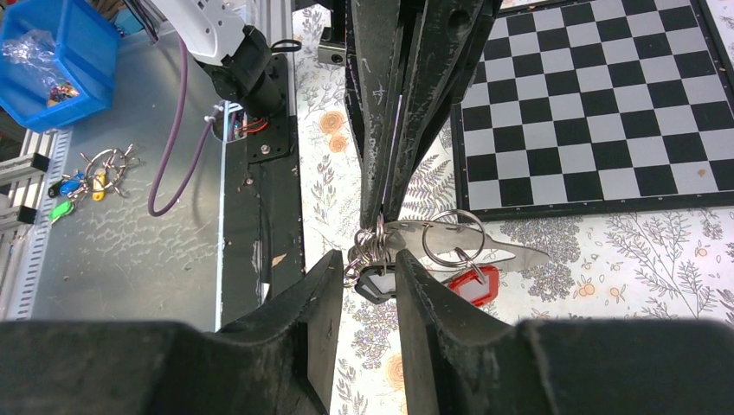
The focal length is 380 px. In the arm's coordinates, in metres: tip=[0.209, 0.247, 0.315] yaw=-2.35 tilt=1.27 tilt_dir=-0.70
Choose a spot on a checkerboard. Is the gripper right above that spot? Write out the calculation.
Checkerboard: pixel (595, 120)
Going straight down, the gripper lands at: (375, 264)
Offset right in the image ≈ 0.203 m
Offset up in the image ≈ 0.226 m
Image right, in the arm's axes = (cos(yaw), sin(yaw)) = (cos(-2.35), sin(-2.35)) = (-0.703, -0.711)
Image up, in the arm's axes = (-sin(yaw), cos(yaw)) = (0.711, -0.703)
Move = offset right × image right + offset up × image up = 0.203 × (-0.703, -0.711) + 0.226 × (0.711, -0.703) = (0.018, -0.303) m
Target = tip + move = (0.209, 0.247) + (0.018, -0.303) = (0.227, -0.056) m
Distance to move = √(0.018² + (-0.303)²) = 0.304 m
Lined up (within 0.02 m)? 0.304 ≥ 0.02, so no
